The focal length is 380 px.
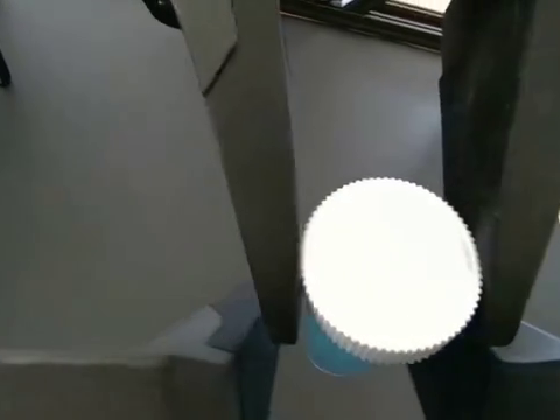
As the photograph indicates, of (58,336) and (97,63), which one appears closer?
(58,336)

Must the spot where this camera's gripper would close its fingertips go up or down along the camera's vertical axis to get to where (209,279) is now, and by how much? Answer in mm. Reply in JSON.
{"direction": "down", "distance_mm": 24}

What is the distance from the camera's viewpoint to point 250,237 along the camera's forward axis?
2.33 inches

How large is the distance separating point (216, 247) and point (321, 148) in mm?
134

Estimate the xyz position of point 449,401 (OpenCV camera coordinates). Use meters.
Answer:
(0.031, 0.035, 0.067)

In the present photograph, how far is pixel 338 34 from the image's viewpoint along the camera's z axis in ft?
1.500

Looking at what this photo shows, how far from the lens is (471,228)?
6.2 cm

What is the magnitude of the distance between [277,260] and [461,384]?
39 millimetres

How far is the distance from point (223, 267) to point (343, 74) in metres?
0.266

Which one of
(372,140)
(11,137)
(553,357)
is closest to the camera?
(553,357)

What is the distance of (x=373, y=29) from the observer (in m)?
0.467

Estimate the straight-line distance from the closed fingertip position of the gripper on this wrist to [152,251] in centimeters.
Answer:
17.0

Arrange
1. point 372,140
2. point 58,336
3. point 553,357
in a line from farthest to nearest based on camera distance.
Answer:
point 372,140 → point 58,336 → point 553,357

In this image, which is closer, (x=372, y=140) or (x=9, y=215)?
(x=9, y=215)

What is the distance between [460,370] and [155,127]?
0.300m

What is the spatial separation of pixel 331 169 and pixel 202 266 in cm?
13.7

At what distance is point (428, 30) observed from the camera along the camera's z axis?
1.545 ft

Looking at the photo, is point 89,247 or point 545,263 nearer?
point 89,247

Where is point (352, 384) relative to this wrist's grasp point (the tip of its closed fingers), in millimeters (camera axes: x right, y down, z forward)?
(26, 81, 106)

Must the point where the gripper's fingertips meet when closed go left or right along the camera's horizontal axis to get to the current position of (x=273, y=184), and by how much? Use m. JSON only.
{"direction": "left", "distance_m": 0.017}

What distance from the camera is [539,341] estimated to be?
0.192 feet

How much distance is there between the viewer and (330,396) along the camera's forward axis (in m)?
0.209

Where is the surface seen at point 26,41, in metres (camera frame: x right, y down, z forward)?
(-0.232, -0.154, 0.356)

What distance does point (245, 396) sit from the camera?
0.065 meters

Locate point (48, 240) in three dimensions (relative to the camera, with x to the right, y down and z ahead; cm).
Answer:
(-14.4, 1.9, 24.1)

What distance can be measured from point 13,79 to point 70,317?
22.5 cm

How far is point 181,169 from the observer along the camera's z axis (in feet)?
0.958
